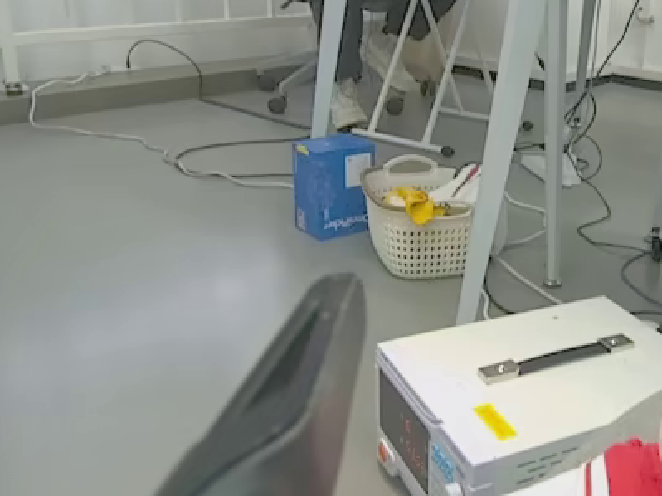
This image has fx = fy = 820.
- Camera distance of the surface at (x=606, y=478)?
- Depth: 0.3 meters.
- How far is the surface at (x=626, y=170) beyond the surface at (x=624, y=252) as seen from the camera?
- Around 0.5 meters deeper.
- Which is further off, the surface at (x=646, y=145) or the surface at (x=445, y=249)?
- The surface at (x=646, y=145), by depth.
- I need the actual distance from the surface at (x=606, y=478) to the surface at (x=445, y=249), not the on-screen one.
- I get 1.0 meters.
- what is distance of the surface at (x=85, y=370) to the camera
- Around 1.2 meters.
- What depth does the camera see the surface at (x=29, y=380) at?
- Roughly 1.2 meters from the viewpoint.
- Find the distance between the surface at (x=646, y=145) and the surface at (x=85, y=370).
- 1.6 meters or so.
